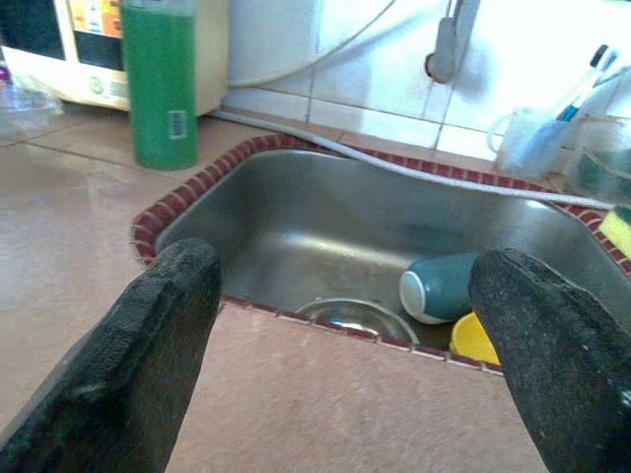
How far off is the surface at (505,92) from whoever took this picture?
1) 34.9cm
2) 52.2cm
2
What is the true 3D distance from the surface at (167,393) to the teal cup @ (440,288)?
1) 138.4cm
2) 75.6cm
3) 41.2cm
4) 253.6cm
3
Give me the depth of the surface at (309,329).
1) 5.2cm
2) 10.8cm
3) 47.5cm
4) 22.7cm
4
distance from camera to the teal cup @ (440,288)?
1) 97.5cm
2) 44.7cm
2
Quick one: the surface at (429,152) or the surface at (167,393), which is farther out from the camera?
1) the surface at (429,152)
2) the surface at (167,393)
1
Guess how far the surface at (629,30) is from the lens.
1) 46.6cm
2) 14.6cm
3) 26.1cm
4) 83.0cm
1
